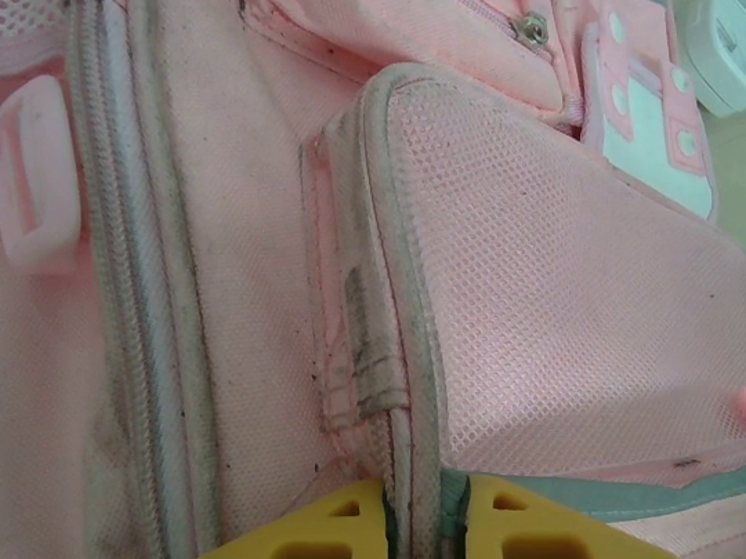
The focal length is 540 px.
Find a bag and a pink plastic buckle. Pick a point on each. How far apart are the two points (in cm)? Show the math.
Bag: pixel (420, 278), depth ≈ 9.8 cm
Pink plastic buckle: pixel (31, 138), depth ≈ 10.7 cm
Gap across the image ≈ 8.3 cm
Depth gap = 10.7 − 9.8 = 0.9 cm
Straight-line distance = √(gap across the image² + depth gap²) = √(8.3² + 0.9²) = 8.3 cm
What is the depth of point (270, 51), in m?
0.130
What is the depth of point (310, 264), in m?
0.116
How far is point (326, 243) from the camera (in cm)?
11.2
